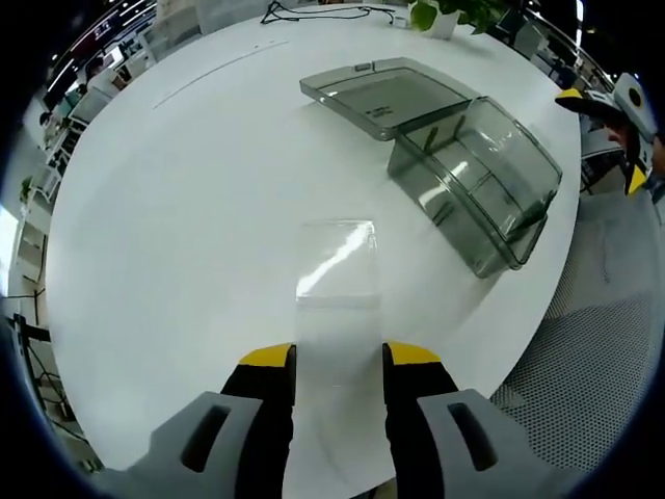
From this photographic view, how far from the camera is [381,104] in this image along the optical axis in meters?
0.155

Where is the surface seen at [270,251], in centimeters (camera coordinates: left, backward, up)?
(4.4, -13.9, -0.2)

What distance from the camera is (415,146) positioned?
0.370 feet

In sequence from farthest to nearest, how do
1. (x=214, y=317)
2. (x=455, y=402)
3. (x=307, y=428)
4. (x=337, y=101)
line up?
1. (x=337, y=101)
2. (x=214, y=317)
3. (x=307, y=428)
4. (x=455, y=402)

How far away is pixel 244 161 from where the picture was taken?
165mm

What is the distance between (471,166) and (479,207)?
0.097m

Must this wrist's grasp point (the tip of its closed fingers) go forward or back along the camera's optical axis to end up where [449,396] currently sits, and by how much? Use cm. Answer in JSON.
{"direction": "back", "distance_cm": 6.2}

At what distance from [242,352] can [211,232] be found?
89 millimetres

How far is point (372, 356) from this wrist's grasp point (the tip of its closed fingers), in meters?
0.019

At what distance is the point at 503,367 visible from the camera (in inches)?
4.38

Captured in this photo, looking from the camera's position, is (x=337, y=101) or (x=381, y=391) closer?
(x=381, y=391)

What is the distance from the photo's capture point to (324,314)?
0.127m

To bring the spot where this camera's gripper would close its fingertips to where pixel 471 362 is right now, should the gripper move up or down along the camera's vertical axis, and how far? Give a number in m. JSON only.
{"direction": "down", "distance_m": 0.020}

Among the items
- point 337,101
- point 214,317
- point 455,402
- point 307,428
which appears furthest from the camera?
point 337,101

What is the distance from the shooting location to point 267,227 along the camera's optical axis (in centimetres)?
14.5

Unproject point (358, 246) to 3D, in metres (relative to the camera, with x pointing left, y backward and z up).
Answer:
(-0.014, -0.141, 0.001)

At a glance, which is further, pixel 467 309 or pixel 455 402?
pixel 467 309

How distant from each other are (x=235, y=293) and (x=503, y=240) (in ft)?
0.537

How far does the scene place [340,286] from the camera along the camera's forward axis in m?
0.133

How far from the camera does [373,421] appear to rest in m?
0.104

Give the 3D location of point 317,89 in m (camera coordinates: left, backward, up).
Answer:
(0.018, -0.156, 0.139)

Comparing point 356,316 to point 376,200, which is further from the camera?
point 376,200

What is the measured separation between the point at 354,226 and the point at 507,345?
0.495ft

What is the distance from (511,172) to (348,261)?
20.2cm

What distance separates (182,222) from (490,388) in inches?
10.79

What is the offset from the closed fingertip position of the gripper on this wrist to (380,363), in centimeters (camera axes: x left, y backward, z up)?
(-2.3, -0.2, -1.1)

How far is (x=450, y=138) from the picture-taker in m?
0.171
